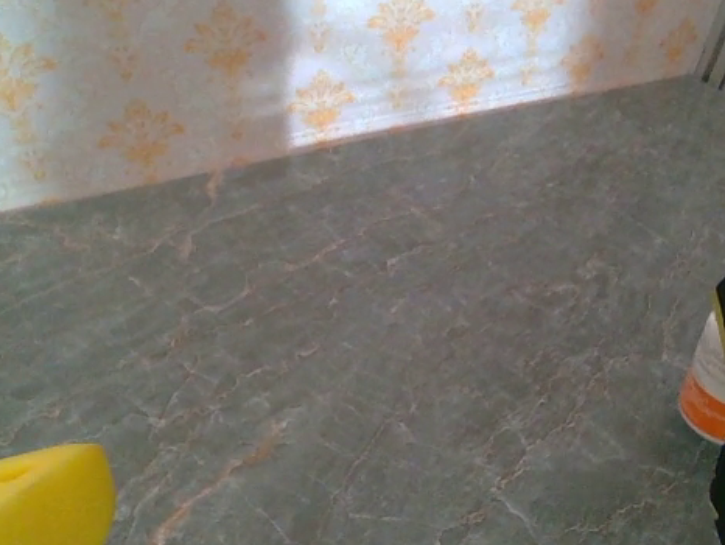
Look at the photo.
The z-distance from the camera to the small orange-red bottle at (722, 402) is 11.1 inches.
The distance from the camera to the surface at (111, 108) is 17.0 inches.
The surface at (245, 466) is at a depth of 12.0 inches.
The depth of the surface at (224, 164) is 19.5 inches.
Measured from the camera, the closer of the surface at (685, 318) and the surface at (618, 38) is the surface at (685, 318).
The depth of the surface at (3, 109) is 15.8 inches.
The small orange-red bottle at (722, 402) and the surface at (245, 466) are 9.1 inches apart.
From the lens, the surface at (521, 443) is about 12.5 inches away.
